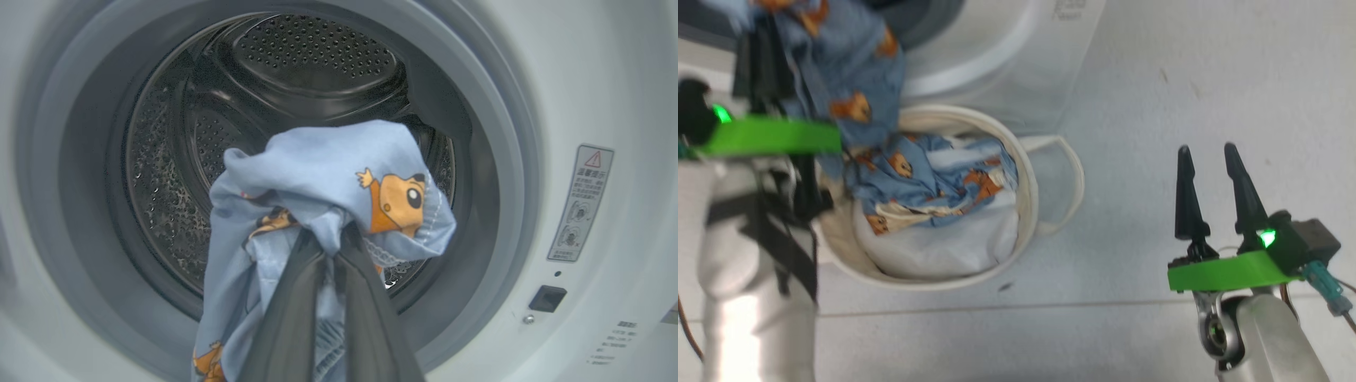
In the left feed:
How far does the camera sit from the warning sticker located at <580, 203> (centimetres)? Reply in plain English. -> Looks like 16.3 centimetres.
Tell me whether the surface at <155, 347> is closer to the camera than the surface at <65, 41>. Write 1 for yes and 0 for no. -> 0
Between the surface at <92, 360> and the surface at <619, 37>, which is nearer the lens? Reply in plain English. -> The surface at <619, 37> is in front.
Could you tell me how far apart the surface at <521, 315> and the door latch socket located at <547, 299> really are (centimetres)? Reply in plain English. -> About 2.2 centimetres apart.
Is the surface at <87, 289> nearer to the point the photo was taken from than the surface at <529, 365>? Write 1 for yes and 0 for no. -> 1
